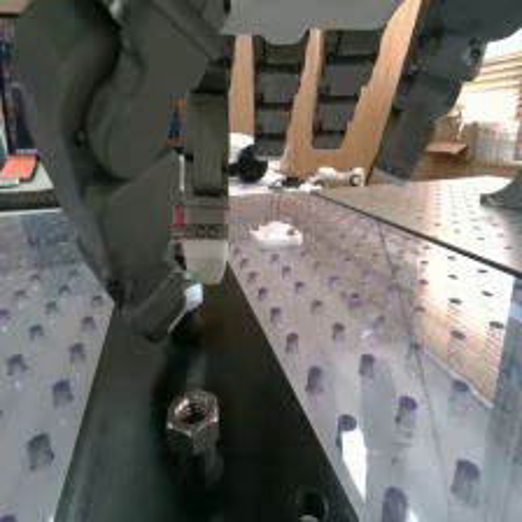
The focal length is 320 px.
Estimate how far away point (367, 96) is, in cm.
289.2
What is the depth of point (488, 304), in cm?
17.6
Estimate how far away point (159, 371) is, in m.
0.118
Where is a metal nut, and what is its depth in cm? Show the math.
Pixel: (192, 429)
Edges: (166, 424), (217, 424)
Size in the image = 217 − 166 = 51 px
True size ≈ 1.2 cm
Distance from the camera = focal length × true size / size in the image = 320 × 1.2 / 51 = 7.5 cm
